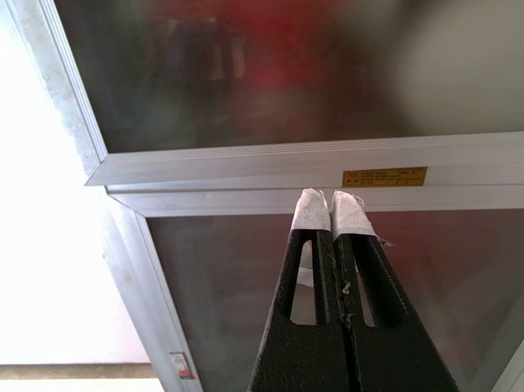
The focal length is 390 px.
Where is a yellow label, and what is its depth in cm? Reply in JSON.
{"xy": [384, 176], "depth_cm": 42.4}
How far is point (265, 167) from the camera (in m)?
0.419
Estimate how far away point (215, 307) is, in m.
0.572
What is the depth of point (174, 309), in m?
0.569
